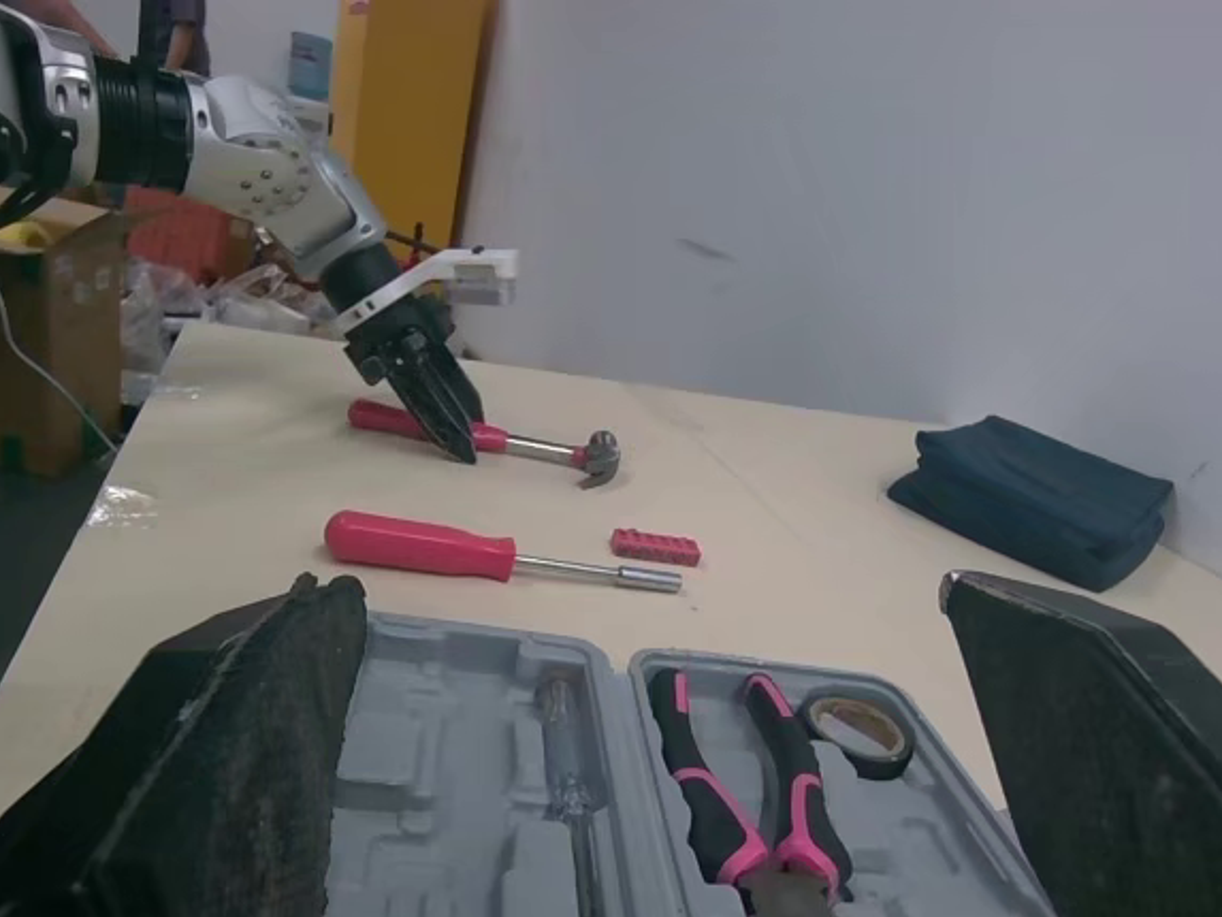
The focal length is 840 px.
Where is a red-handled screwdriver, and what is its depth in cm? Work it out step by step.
Position in the image: (361, 538)
Endpoints: (325, 532), (678, 589)
Size in pixels = √((678 - 325)² + (589 - 532)²) = 358 px
Real size ≈ 17.2 cm
Depth = focal length × real size / size in pixels = 840 × 17.2 / 358 = 40.4 cm
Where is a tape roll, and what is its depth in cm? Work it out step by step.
Position in the image: (860, 726)
Endpoints: (823, 695), (903, 768)
Size in pixels = √((903 - 823)² + (768 - 695)²) = 108 px
Real size ≈ 4.3 cm
Depth = focal length × real size / size in pixels = 840 × 4.3 / 108 = 33.4 cm
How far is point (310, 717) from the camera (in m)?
0.081
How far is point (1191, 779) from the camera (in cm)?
6.0
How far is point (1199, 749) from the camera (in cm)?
6.0
